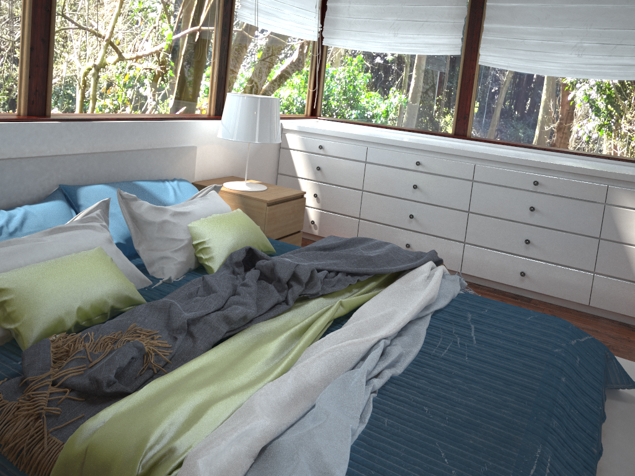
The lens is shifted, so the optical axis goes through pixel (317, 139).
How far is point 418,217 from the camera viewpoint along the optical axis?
3761 millimetres

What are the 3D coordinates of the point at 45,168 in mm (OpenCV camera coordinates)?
(-1271, 133, 2529)

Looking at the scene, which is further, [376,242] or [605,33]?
[605,33]

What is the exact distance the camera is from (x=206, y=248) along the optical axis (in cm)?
247

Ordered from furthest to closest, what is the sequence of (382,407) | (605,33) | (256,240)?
(605,33), (256,240), (382,407)

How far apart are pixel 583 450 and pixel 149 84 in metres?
2.73

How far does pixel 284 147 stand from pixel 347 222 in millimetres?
785

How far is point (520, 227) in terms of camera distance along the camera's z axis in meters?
3.43

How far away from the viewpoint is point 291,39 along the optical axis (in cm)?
452

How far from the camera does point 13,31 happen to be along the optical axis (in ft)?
7.82

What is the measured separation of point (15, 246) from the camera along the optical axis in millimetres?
1960

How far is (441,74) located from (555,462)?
3.26m

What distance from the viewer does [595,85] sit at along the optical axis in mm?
3836

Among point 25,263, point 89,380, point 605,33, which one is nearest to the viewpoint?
point 89,380

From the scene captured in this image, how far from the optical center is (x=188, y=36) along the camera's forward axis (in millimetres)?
3466

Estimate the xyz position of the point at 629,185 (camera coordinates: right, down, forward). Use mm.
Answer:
(1815, 266, 3145)

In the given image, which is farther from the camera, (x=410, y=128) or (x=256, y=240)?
(x=410, y=128)

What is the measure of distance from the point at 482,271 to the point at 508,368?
1.74 m

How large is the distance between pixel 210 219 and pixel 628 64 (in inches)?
116

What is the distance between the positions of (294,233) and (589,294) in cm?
183

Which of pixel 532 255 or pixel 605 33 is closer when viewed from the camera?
pixel 532 255

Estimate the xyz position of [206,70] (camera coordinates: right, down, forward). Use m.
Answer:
(-0.75, -0.47, 3.66)

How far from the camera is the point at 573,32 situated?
3815mm
